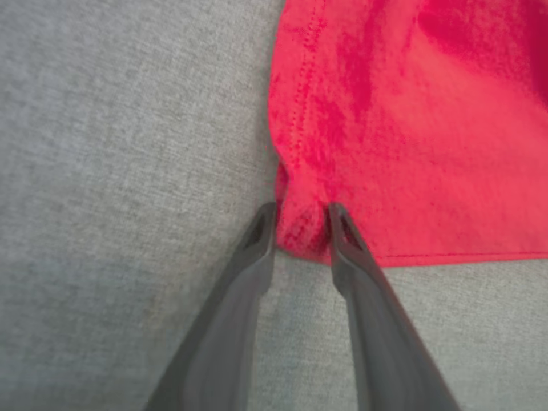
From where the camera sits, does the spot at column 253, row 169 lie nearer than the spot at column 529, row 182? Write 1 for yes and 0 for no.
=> 1
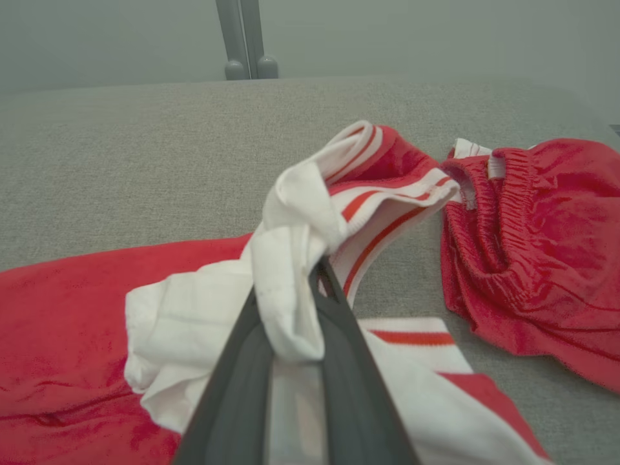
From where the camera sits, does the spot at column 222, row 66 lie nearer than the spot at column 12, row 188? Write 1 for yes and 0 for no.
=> 0
